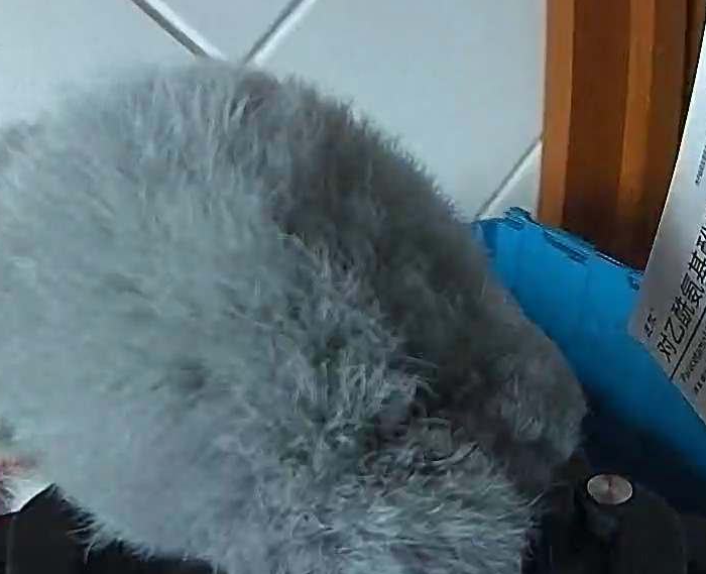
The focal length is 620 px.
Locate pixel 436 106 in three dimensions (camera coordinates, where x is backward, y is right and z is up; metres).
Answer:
(-0.793, 0.111, 0.237)

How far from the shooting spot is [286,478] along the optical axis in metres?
0.067

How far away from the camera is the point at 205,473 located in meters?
0.065

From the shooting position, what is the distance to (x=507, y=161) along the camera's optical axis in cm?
87.3

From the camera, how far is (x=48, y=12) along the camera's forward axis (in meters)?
0.566

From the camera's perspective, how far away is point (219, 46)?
0.657 m

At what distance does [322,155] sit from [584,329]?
509 mm

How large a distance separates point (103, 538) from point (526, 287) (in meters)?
0.569

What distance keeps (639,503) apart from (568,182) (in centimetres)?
79.1

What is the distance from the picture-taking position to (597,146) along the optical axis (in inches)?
31.57

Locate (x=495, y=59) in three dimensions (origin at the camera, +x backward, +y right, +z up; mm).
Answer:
(-799, 199, 309)

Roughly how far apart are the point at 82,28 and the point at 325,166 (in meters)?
0.644

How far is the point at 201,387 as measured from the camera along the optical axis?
0.213 feet

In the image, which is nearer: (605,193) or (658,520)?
(658,520)

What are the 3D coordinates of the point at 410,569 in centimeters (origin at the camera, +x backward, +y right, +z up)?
(-6.8, 0.7, -3.4)

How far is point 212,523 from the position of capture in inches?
2.60

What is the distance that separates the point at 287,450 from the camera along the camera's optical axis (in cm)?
6.7

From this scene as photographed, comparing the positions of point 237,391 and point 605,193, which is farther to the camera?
point 605,193

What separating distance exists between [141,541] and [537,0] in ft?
2.909

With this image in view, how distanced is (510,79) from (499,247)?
0.322 m
